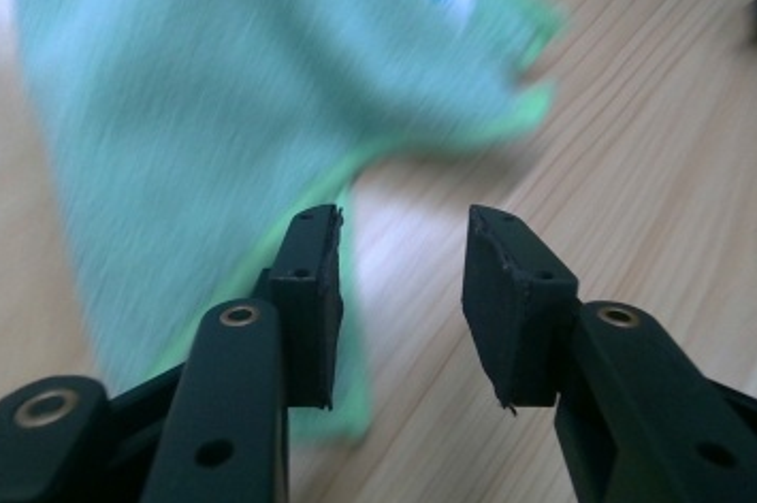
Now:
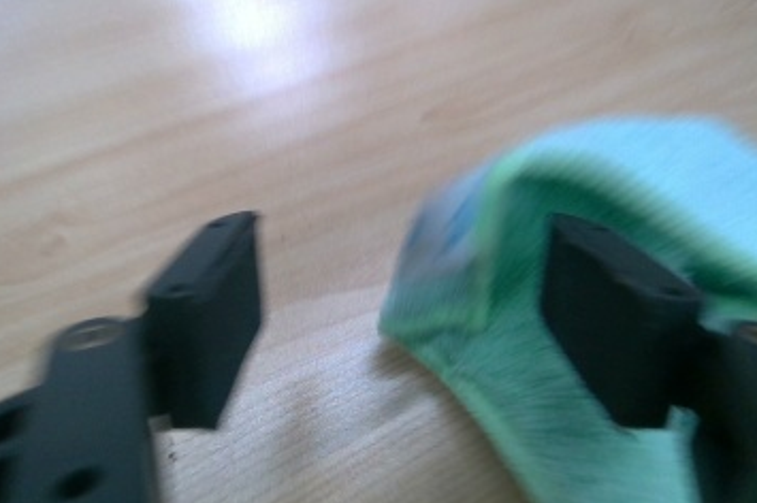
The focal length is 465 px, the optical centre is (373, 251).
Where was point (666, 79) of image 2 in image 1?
out of view
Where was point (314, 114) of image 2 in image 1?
out of view
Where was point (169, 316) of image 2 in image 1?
on the gripper
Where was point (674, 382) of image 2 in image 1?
on the gripper
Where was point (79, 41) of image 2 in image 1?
out of view
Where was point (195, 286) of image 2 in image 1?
on the gripper
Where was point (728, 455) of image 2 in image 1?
on the gripper
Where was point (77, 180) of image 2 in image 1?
out of view
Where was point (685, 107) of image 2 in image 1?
out of view
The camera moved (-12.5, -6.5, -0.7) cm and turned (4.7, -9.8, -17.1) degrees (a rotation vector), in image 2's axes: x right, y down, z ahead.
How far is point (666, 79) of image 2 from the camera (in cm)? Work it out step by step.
In image 1: out of view, so can't triangulate
Depth ≈ 24.4 cm
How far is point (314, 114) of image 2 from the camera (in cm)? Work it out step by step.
In image 1: out of view, so can't triangulate
Depth ≈ 22.1 cm
